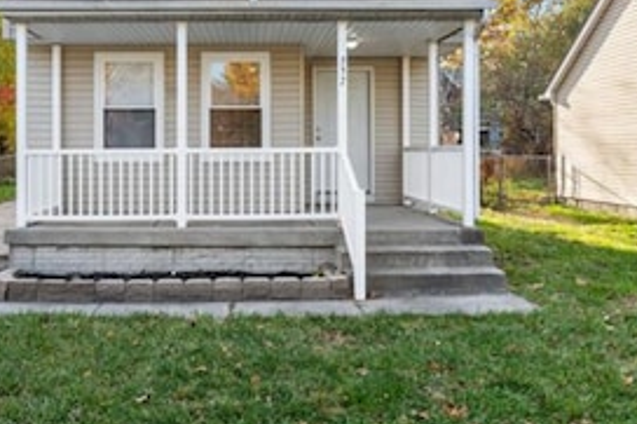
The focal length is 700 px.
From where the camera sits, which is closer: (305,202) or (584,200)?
(305,202)

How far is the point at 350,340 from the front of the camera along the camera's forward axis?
238 inches

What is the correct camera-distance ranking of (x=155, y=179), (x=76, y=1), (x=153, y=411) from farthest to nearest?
1. (x=155, y=179)
2. (x=76, y=1)
3. (x=153, y=411)

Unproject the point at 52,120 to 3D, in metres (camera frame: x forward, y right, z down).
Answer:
(9.54, -3.75, -1.29)

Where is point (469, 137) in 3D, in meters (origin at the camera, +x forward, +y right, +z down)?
(8.55, 1.78, -0.93)

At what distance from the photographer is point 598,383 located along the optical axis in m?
5.17

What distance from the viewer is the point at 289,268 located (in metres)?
8.26

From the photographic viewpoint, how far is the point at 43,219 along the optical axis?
27.1 ft

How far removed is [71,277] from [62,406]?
12.3 feet

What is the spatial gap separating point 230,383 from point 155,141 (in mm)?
5608

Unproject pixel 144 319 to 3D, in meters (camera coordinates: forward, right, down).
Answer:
(6.51, -1.63, 0.97)

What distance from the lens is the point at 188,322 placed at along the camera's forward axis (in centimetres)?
645

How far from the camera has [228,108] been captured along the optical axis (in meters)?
10.1

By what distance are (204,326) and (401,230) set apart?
10.2 ft

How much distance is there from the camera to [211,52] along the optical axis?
9.97 m

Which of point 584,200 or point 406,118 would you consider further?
point 584,200

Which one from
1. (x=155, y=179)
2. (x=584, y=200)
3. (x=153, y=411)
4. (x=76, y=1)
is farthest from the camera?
(x=584, y=200)

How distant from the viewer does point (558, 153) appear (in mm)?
19210

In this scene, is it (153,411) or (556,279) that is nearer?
(153,411)

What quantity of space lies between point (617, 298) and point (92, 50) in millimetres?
7300

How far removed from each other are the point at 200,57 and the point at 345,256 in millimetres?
3909

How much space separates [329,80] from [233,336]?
19.2 ft

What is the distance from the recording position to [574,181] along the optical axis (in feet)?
60.1
